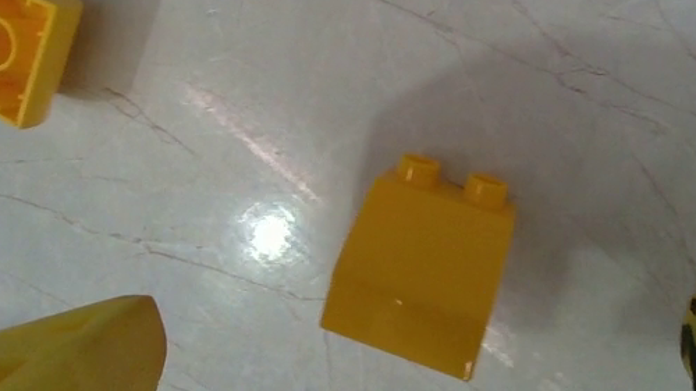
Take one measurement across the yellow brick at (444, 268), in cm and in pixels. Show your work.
Real span ≈ 3.2 cm
Endpoints: (346, 238), (499, 285)
Apparent span = √((499 − 346)² + (285 − 238)²) = 160 px
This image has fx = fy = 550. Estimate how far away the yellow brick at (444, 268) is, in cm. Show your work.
Depth = focal length × real span ÷ apparent span = 550 × 3.2 ÷ 160 = 11.0 cm
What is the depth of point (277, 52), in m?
0.139
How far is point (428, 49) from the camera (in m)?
0.131
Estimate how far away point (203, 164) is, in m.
0.146
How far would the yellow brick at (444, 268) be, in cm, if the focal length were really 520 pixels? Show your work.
Depth = focal length × real span ÷ apparent span = 520 × 3.2 ÷ 160 = 10.4 cm
